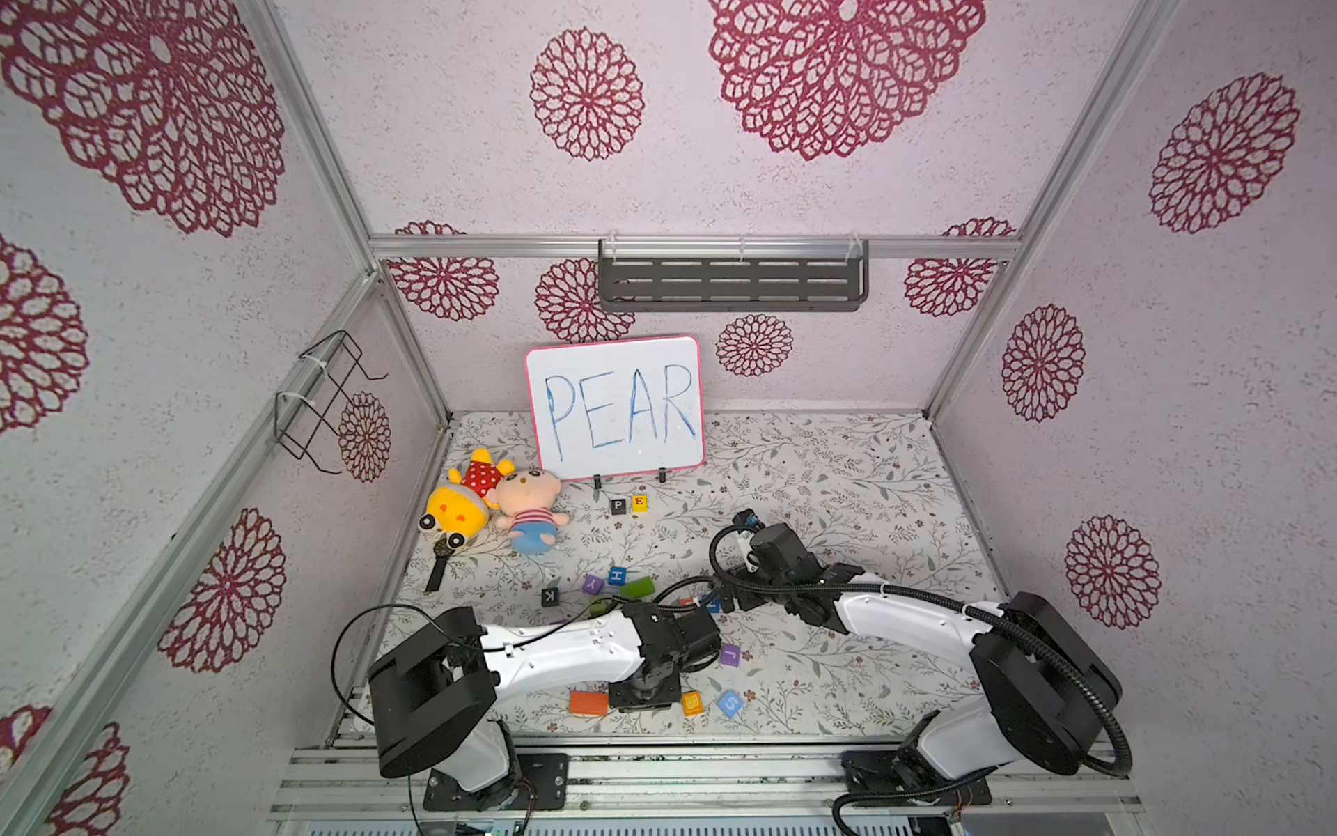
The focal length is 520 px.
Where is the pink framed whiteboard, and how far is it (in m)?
(618, 407), 1.062 m
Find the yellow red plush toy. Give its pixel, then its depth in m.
(459, 509), 0.984 m
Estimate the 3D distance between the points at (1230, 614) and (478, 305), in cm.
125.8
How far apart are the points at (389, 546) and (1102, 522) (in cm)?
127.4
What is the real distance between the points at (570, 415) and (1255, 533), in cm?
99.7
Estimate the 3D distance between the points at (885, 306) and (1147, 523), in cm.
58.1
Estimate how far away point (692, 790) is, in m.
0.753
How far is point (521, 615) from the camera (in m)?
0.921
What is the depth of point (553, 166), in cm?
85.8
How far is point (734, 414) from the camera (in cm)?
124.8
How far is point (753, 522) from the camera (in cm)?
80.3
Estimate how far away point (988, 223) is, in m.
0.935
